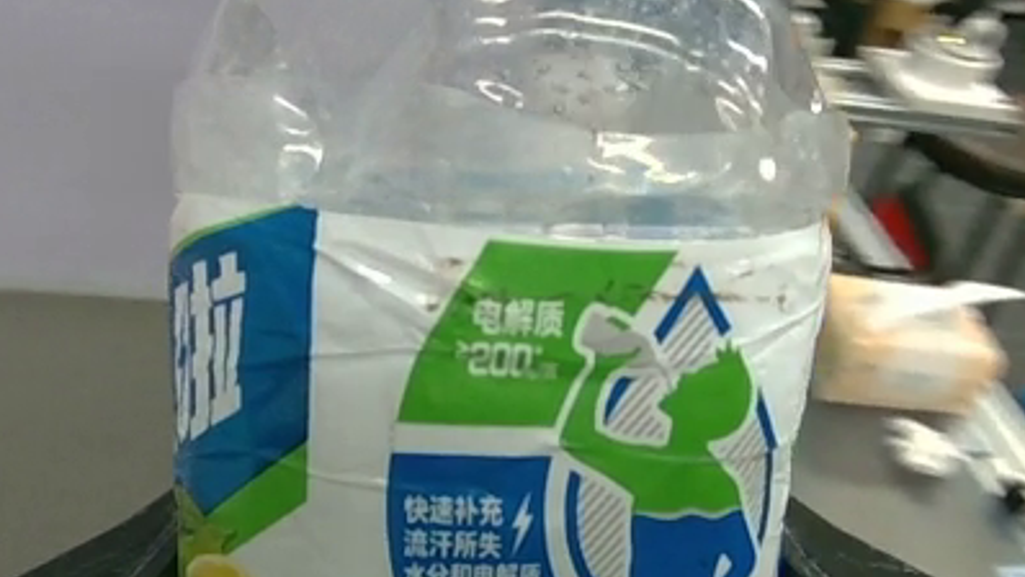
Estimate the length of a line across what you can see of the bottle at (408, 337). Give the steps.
True size ≈ 5.6 cm
Edge pixels: (173, 337), (812, 337)
Apparent size = 812 - 173 = 639 px
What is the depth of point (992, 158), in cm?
166.5
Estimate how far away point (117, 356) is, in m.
0.74
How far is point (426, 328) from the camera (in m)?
0.08
